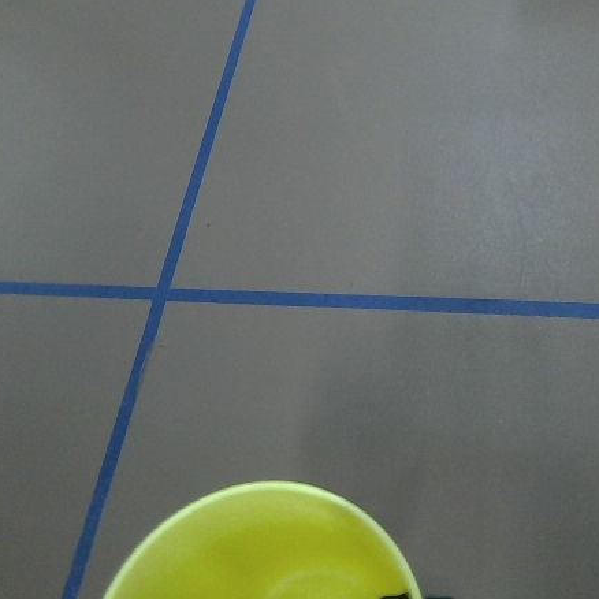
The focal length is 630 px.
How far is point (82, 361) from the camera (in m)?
0.425
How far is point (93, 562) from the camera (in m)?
0.363
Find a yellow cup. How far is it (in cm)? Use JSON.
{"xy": [271, 550], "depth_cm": 21.0}
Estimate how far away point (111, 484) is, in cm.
38.3
